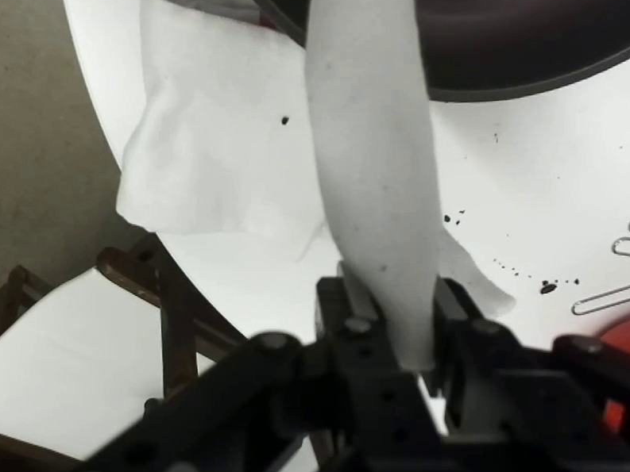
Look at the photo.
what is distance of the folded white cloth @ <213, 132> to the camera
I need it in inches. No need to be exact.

approximately 14 in

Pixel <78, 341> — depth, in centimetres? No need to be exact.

approximately 94 cm

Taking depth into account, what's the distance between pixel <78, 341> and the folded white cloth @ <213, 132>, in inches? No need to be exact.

approximately 28 in

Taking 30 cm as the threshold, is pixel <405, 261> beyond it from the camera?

no

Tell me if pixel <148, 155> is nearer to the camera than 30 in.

yes

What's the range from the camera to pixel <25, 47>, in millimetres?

approximately 1041 mm

